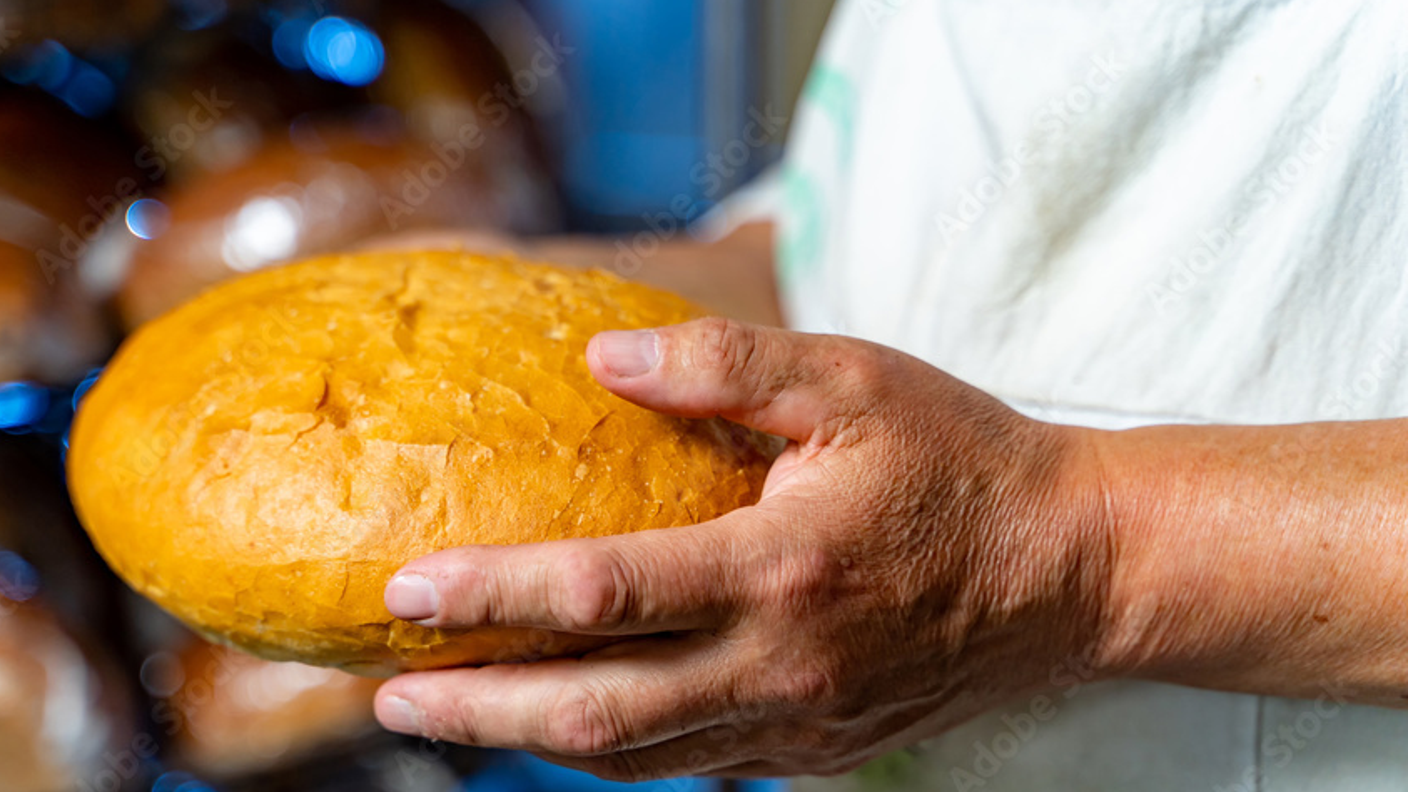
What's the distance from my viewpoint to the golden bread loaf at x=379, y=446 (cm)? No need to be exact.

42 cm

